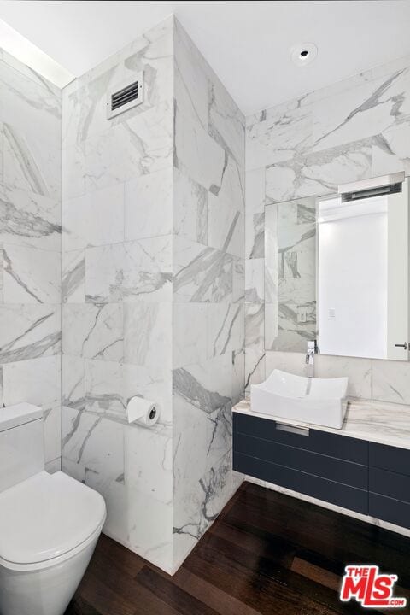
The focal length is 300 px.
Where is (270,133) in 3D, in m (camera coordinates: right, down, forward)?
(0.45, -1.20, 2.04)

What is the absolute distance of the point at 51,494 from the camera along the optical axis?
1385 millimetres

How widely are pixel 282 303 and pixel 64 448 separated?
66.2 inches

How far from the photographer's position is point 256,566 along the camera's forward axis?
1.45 m

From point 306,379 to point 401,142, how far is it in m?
1.45

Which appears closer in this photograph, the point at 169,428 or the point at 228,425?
the point at 169,428

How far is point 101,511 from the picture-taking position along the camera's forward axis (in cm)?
127

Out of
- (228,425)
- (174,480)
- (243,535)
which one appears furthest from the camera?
(228,425)

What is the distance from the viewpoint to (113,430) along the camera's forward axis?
1597 mm

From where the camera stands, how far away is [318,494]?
140 centimetres

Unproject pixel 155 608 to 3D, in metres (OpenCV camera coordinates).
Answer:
(-0.21, 1.28, 1.26)

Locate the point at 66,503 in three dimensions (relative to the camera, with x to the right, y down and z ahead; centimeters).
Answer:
(-62, 87, 132)

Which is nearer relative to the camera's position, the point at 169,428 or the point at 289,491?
the point at 169,428

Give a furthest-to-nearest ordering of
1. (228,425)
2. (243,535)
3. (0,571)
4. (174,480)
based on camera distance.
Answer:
(228,425), (243,535), (174,480), (0,571)

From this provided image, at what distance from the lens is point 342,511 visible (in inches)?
71.4

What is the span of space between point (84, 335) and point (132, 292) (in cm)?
47

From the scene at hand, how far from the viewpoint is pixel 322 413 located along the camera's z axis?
4.62 feet

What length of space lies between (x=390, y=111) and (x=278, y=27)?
77cm

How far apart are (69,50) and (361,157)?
1.72 meters

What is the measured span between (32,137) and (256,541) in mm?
2590

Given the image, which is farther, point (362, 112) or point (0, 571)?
point (362, 112)

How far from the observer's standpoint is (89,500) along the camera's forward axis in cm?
132

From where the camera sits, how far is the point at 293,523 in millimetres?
1734
